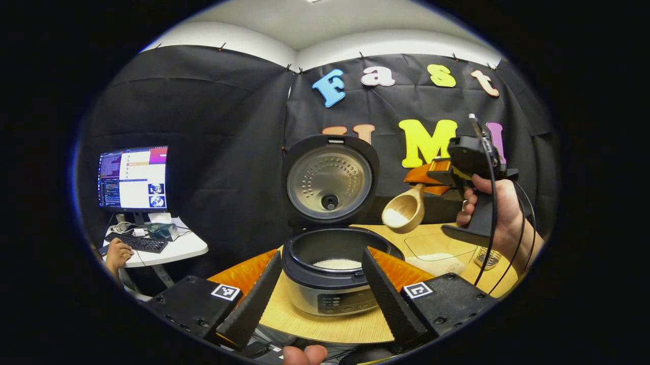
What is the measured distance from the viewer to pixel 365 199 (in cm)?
38.0

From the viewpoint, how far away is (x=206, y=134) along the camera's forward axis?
0.653 meters

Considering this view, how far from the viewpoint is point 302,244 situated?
32.0 centimetres

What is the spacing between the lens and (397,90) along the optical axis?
70.1 centimetres

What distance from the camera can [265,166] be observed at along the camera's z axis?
934 mm

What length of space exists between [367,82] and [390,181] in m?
0.694

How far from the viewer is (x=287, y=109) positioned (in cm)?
100.3

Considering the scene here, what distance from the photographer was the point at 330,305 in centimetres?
17.0

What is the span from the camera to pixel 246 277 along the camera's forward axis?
8.4 cm

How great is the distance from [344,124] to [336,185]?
0.661 metres

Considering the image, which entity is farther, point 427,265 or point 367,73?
point 367,73

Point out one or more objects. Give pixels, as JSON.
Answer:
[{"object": "lit monitor", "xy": [132, 177]}, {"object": "dark keyboard", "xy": [135, 243]}, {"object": "pale wall band", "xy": [239, 41]}, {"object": "light ceiling", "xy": [325, 21]}, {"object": "small white side table", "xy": [173, 248]}]

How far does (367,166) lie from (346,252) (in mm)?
251

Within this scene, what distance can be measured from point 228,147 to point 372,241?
2.832ft

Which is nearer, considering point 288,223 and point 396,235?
point 396,235

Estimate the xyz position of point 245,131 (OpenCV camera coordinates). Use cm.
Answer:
(-46.0, -35.3, 81.9)

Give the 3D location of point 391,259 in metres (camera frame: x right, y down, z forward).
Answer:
(0.055, 0.070, 0.110)
